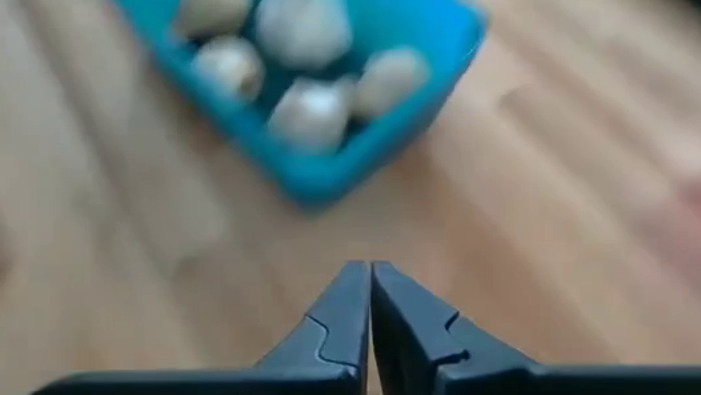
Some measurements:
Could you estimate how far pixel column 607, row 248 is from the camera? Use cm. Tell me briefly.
About 23.6 centimetres.

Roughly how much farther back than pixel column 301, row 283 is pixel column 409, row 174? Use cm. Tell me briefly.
Just about 3.3 centimetres.

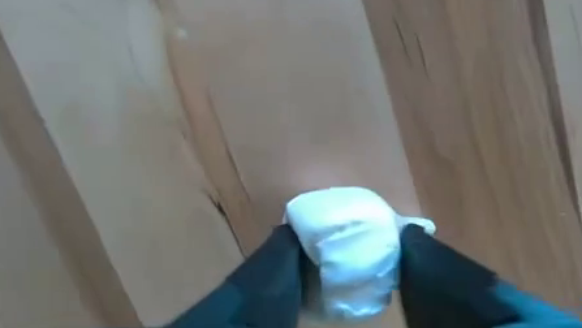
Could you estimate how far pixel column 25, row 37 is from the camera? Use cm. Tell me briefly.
About 10.8 centimetres.

